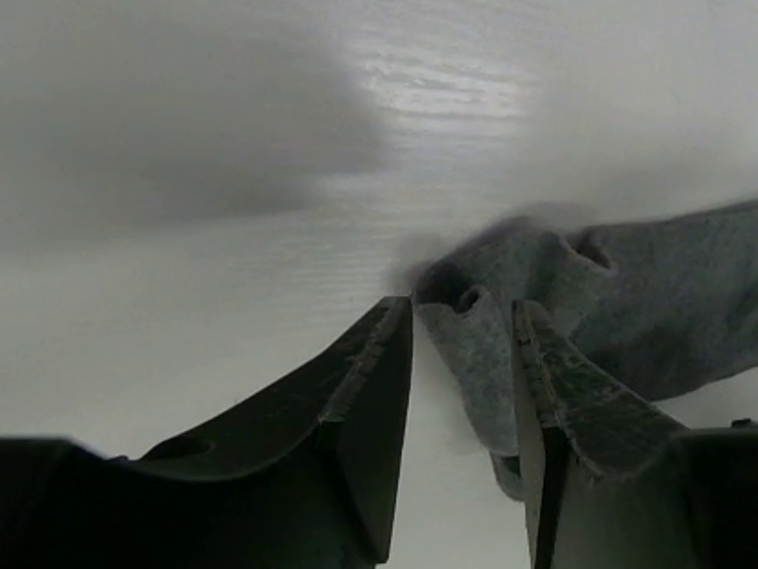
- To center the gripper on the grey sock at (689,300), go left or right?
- Right for the grey sock at (689,300).
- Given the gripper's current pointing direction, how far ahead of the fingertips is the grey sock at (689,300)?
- Looks like 5.5 centimeters.
